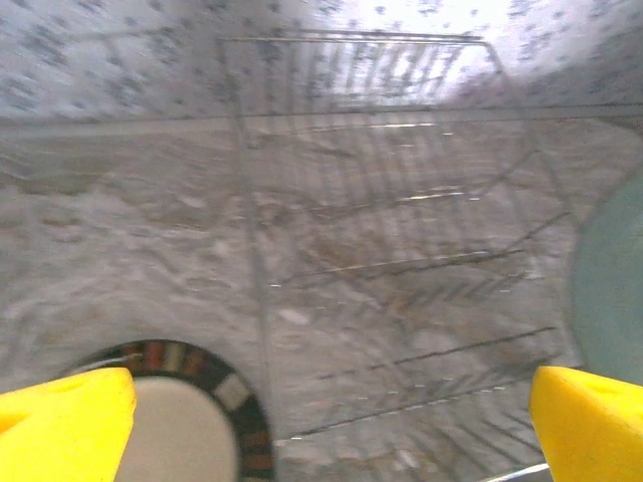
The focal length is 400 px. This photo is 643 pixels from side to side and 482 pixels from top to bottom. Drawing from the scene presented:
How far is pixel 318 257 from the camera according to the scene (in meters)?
0.457

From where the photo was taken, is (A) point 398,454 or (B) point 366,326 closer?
(A) point 398,454

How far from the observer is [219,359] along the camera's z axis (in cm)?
37.1

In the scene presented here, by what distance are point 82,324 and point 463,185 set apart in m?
0.478

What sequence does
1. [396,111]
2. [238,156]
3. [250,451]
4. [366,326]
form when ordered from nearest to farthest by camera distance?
[250,451] → [366,326] → [238,156] → [396,111]

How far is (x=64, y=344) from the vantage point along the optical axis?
0.379m

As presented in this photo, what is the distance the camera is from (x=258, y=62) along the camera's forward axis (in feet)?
1.527

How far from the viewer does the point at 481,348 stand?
1.451 ft

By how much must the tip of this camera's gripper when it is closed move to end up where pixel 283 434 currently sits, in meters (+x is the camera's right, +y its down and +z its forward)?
(-0.042, 0.150, 0.284)

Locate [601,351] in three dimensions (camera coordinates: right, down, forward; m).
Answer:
(0.327, 0.131, 0.464)

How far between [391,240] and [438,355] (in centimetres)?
14.3

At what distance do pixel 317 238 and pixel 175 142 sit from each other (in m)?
0.217

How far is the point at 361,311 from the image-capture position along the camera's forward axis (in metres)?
0.438

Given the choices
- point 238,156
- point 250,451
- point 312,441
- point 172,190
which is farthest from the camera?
point 238,156

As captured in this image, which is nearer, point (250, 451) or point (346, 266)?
point (250, 451)

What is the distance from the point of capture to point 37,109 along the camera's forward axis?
0.467 m

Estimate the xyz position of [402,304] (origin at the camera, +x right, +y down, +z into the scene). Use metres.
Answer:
(0.086, 0.072, 0.449)

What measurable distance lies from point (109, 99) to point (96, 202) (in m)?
0.131

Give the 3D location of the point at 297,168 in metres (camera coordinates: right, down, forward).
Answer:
(-0.036, -0.093, 0.502)

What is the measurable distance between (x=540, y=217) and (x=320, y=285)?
1.044 ft

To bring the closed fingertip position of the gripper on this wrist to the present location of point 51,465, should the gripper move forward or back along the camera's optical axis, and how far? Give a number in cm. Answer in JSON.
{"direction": "back", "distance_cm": 2.5}

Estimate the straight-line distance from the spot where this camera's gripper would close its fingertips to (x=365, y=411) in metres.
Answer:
0.335

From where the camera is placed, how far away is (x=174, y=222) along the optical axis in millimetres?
447

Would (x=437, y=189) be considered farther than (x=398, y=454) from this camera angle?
Yes

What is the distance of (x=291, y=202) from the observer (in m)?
0.481

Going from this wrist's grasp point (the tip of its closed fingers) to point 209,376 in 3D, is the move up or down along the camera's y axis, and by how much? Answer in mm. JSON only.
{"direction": "down", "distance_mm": 92}

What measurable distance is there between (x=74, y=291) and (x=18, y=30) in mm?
261
